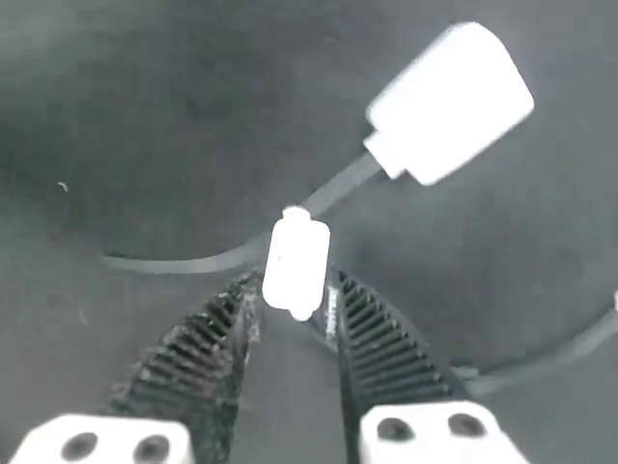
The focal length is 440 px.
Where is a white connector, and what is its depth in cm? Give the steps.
Location: (462, 94)
Endpoints: (410, 64), (478, 153)
Span in the image = √((478 - 410)² + (153 - 64)²) = 112 px
True span ≈ 4.3 cm
Depth = focal length × true span / span in the image = 440 × 4.3 / 112 = 16.9 cm
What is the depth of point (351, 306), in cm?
11.4
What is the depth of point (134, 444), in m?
0.070
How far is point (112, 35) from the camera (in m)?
0.160
